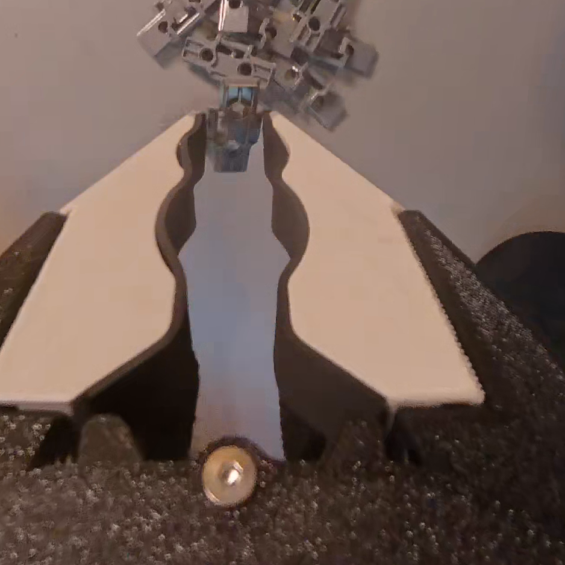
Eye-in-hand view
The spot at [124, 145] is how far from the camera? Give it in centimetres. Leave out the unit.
19.0
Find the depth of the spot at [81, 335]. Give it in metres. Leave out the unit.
0.073
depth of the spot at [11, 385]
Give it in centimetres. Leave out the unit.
6.7
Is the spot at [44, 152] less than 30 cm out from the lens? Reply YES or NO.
YES
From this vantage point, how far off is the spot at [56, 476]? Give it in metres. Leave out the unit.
0.056
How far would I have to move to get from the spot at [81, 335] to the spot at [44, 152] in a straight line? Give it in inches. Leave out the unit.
5.7
